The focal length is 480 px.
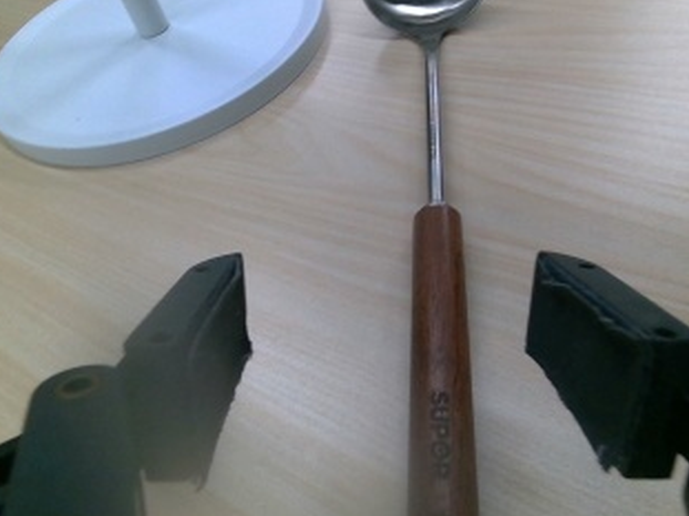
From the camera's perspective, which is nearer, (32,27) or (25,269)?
(25,269)

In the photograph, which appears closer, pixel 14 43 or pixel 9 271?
pixel 9 271

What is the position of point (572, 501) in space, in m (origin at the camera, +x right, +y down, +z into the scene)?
(0.060, 0.064, 0.126)

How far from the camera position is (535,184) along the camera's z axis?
0.188 meters

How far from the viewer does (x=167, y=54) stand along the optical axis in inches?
10.56

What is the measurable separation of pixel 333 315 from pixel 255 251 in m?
0.044

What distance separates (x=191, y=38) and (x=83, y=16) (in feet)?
0.321

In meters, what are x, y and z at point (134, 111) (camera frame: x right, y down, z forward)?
(-0.106, -0.074, 0.242)

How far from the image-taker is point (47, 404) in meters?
0.062

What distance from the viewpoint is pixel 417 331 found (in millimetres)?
147

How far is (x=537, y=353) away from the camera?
97mm

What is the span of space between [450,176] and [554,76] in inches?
3.11

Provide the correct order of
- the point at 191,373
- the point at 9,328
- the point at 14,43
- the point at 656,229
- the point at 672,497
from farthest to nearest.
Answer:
1. the point at 14,43
2. the point at 9,328
3. the point at 656,229
4. the point at 672,497
5. the point at 191,373

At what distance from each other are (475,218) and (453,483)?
98 millimetres

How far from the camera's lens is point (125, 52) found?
0.278 meters

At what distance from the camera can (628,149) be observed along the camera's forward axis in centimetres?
19.0

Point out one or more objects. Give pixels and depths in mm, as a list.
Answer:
- ladle [444, 357]: 138 mm

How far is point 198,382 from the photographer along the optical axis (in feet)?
0.238
